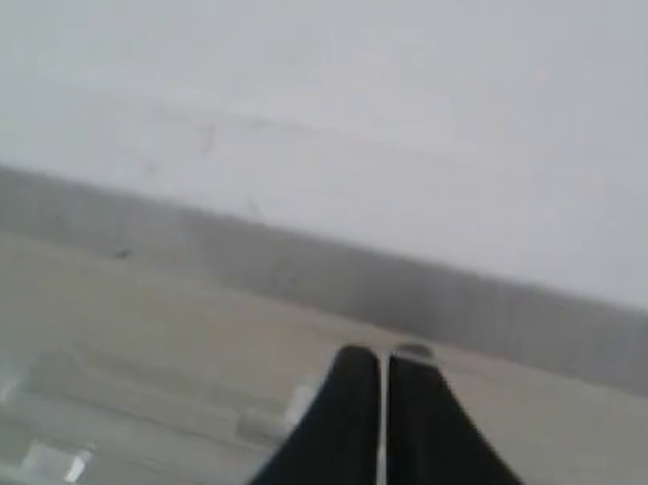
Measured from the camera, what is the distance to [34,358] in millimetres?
199

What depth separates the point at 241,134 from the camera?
0.121 metres

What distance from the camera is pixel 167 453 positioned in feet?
0.648

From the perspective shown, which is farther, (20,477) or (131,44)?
(20,477)

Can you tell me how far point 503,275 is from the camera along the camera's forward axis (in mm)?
97

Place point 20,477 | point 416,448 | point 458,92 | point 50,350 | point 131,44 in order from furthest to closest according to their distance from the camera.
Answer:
1. point 20,477
2. point 50,350
3. point 131,44
4. point 458,92
5. point 416,448

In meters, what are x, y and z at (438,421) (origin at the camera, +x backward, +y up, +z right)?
(-0.093, -0.021, 0.013)

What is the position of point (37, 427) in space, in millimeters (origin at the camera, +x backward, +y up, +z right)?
(-222, -48, -74)

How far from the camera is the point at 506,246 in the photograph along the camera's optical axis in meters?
0.100

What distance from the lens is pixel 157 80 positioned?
0.140 meters

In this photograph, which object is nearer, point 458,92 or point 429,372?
point 429,372

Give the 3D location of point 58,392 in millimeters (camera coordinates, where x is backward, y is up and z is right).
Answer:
(-200, -35, -62)

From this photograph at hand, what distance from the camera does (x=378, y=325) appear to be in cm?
11.3

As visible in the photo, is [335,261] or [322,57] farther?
[322,57]

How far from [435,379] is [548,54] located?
59 millimetres

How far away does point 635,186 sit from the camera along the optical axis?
0.350 ft

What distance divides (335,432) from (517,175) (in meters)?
0.043

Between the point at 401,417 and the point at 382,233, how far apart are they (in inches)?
0.92

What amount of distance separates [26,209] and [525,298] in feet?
0.258

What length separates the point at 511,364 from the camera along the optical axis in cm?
10.9

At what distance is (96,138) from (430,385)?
64 millimetres

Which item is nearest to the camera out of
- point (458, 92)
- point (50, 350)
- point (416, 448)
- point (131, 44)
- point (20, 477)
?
point (416, 448)
